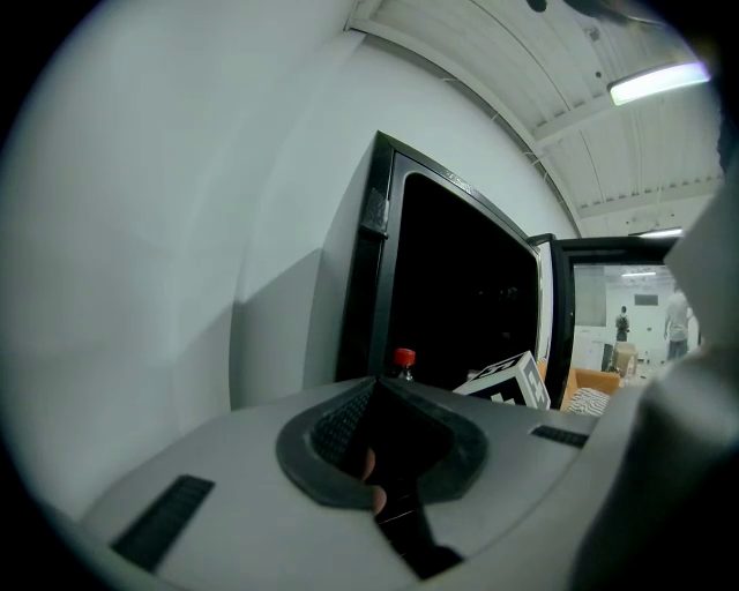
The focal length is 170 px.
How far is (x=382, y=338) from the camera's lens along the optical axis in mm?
131

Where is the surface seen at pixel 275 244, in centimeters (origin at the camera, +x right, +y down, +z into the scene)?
(-24.4, -12.8, 40.8)

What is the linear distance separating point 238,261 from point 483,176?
1.203 metres

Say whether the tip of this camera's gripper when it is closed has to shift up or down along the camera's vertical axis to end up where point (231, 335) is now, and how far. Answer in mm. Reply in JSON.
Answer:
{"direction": "down", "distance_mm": 38}

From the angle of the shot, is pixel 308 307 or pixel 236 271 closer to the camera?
pixel 236 271

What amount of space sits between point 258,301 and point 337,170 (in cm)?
45.0

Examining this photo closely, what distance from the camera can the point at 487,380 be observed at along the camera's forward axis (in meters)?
0.126

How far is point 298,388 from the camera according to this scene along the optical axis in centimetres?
42.1

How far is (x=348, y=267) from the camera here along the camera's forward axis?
12.2 cm

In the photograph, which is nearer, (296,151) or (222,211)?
(222,211)

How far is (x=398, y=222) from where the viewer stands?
13.3 centimetres

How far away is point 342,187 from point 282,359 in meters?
0.519

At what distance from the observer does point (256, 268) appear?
0.390 m

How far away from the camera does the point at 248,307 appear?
38.1cm

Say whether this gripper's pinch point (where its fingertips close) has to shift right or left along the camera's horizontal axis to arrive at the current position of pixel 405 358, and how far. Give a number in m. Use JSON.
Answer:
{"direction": "right", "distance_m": 0.037}

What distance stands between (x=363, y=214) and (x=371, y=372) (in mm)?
119

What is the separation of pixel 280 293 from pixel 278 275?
0.155ft

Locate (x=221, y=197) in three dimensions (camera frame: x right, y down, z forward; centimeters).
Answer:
(-34.4, -22.1, 29.9)

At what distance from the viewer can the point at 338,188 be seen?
0.474 m

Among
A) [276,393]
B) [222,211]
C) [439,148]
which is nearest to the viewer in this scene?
[222,211]

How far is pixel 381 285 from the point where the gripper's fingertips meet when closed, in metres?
0.061

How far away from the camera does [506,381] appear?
114 mm

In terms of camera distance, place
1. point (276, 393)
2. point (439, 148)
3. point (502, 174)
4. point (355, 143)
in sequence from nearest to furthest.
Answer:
point (276, 393) < point (355, 143) < point (439, 148) < point (502, 174)

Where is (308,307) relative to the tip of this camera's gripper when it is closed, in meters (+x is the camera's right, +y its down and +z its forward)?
(-0.170, -0.017, 0.333)

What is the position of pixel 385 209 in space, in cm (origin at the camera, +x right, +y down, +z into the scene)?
(1.1, -6.6, 12.9)

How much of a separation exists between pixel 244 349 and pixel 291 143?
59.8 centimetres
